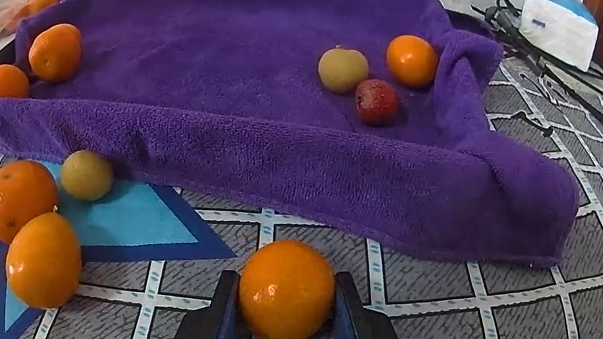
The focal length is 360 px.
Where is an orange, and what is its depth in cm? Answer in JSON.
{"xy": [287, 281], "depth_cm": 9.9}
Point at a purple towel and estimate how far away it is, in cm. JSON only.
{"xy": [197, 85], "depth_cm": 19.9}
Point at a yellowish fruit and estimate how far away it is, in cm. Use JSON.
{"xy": [342, 69], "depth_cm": 18.2}
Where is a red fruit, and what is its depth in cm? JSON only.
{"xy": [377, 98], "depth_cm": 16.7}
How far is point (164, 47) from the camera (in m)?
0.231
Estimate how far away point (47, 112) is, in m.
0.140
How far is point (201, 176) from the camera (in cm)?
14.5
